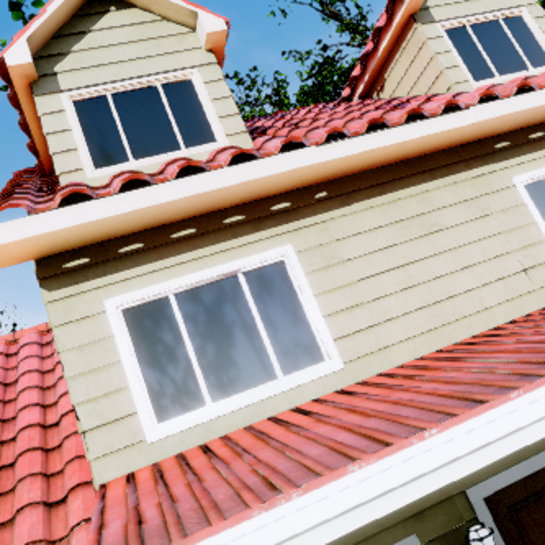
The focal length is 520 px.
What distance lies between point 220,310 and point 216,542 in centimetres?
279

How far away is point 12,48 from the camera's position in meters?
5.42

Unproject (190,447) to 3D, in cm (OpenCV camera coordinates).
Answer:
(-74, 157, 467)

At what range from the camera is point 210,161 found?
5.54m

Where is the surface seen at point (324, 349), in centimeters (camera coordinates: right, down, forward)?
(52, 77, 529)

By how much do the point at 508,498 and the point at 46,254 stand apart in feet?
16.6

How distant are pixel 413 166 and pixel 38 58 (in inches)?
176

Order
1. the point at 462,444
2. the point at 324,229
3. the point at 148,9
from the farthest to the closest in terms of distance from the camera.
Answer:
the point at 148,9
the point at 324,229
the point at 462,444

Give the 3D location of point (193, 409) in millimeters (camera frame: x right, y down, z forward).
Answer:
(-739, 1279, 4851)

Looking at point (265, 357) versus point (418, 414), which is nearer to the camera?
point (418, 414)

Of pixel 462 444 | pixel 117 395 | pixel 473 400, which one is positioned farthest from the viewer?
pixel 117 395

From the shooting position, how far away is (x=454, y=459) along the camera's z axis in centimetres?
312

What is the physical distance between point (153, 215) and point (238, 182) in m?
0.89

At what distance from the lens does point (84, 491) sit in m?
5.18

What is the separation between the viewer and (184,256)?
530 centimetres

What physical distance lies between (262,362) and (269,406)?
43 centimetres

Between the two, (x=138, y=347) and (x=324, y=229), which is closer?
(x=138, y=347)

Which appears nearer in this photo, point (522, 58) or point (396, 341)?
point (396, 341)

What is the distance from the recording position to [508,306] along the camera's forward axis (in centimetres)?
588

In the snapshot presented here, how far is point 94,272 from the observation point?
5.05m

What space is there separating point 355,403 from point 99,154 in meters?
3.67

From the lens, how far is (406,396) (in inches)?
160

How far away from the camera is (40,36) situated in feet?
18.7
